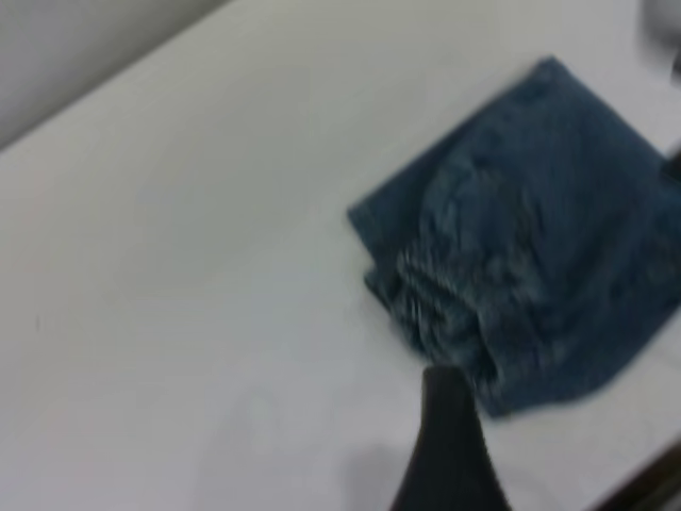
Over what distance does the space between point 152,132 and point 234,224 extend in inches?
5.14

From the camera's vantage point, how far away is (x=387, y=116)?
592 mm

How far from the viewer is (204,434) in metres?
0.542

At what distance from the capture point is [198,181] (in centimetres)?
60.8

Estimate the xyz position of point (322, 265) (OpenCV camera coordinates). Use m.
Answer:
(-0.022, 0.002, 0.568)

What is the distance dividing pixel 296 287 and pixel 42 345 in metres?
0.237

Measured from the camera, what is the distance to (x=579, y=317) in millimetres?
497

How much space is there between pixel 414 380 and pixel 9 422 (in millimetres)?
356

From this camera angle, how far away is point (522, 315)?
497mm

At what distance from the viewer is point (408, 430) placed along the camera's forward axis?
1.698ft

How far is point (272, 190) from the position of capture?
1.953 ft

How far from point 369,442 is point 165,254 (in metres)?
0.248

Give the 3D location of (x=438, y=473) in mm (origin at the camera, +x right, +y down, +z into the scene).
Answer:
(12, 29, 89)

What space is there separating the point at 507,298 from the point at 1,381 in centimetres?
44.7

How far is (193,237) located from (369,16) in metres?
0.263

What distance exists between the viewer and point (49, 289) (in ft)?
1.988

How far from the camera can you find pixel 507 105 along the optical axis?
0.566m

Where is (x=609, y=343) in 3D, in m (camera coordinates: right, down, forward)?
(0.196, 0.061, 0.494)
